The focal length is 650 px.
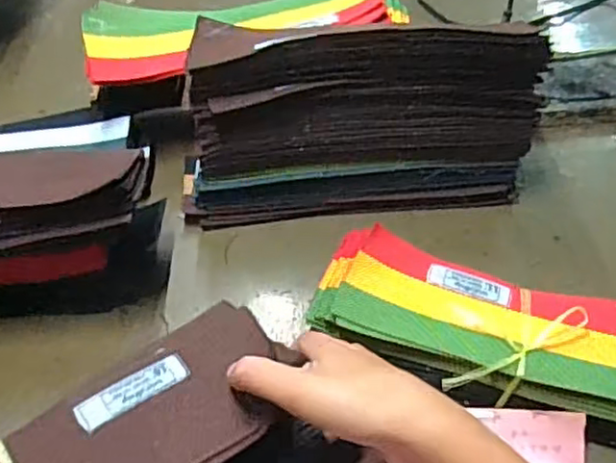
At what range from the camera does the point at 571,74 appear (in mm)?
693

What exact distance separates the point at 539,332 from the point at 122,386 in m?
0.271

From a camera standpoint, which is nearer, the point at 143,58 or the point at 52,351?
the point at 52,351

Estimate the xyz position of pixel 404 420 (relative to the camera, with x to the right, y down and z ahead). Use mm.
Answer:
(48, 94, 320)

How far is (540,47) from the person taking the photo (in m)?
0.514

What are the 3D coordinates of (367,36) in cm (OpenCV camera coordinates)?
(4.7, -15.4, 50.8)

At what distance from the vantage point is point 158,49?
0.605m

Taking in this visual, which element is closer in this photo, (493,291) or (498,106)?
(493,291)

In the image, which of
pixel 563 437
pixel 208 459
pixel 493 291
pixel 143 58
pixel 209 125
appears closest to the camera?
pixel 208 459

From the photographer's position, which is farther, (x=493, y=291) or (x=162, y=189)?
(x=162, y=189)

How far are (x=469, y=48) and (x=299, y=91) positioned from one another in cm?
14.2

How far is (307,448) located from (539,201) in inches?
12.81

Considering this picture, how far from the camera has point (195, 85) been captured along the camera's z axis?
1.689 feet

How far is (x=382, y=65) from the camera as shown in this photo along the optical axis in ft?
1.707

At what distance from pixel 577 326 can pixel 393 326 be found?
12.5 centimetres

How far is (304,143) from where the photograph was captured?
0.544 metres

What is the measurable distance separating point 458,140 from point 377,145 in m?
0.071

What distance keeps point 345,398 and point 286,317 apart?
177 millimetres

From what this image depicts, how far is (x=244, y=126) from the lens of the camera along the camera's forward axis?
1.740 ft

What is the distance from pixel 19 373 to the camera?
1.576ft

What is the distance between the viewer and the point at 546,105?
25.62 inches

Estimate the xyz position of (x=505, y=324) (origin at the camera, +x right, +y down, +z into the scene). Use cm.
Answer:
(13.5, 6.4, 43.8)

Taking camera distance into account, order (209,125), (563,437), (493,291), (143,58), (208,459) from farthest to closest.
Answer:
1. (143,58)
2. (209,125)
3. (493,291)
4. (563,437)
5. (208,459)
